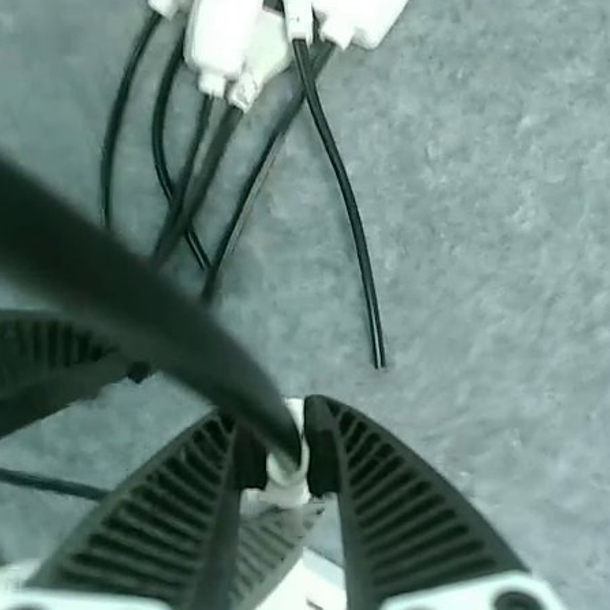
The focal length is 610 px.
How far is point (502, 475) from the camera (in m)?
0.216
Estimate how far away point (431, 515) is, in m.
0.092
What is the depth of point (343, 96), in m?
0.240
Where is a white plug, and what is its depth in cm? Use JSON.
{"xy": [359, 3], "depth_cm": 22.4}
